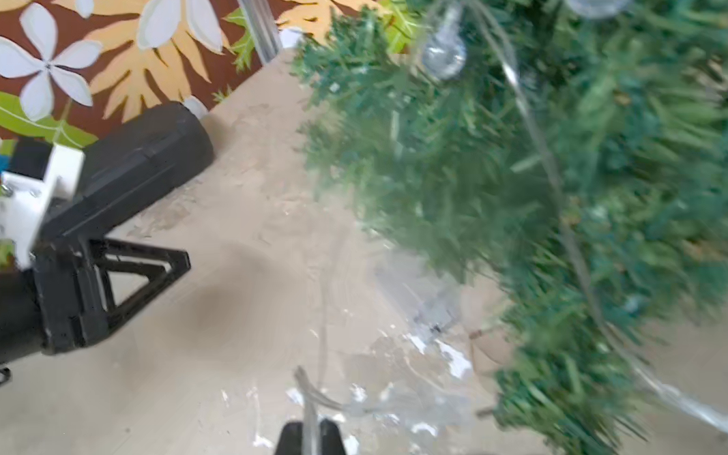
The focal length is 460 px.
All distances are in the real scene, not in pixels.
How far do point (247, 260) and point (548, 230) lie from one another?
0.38m

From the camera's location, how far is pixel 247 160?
619 millimetres

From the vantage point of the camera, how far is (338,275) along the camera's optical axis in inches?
17.46

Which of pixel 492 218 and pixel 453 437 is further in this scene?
pixel 453 437

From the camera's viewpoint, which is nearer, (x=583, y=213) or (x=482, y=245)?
(x=583, y=213)

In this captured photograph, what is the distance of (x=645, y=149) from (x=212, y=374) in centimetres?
36.9

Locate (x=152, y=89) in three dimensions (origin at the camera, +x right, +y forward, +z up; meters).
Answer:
(-0.359, 0.720, 0.217)

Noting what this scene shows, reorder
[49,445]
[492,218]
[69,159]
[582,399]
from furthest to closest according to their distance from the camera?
1. [49,445]
2. [69,159]
3. [492,218]
4. [582,399]

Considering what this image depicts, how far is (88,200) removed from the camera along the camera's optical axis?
1.784 ft

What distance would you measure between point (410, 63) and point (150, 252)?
22.3cm

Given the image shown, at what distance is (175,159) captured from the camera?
0.59 meters

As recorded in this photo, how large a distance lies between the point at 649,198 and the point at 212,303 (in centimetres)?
40.3

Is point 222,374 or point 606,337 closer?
point 606,337

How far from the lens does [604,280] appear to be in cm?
14.8

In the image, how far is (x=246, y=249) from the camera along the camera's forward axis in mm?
498

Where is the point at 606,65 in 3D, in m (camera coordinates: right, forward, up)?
(0.060, 0.122, 0.039)

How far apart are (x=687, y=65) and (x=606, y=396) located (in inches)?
3.54

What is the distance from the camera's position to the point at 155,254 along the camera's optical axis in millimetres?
316

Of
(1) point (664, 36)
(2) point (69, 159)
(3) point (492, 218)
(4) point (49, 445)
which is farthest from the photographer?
(4) point (49, 445)

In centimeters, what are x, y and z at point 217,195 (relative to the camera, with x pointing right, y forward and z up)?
(-19.5, 58.2, 4.0)

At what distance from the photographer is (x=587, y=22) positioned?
137 millimetres

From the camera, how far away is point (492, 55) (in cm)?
18.4

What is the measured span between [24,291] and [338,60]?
0.798ft
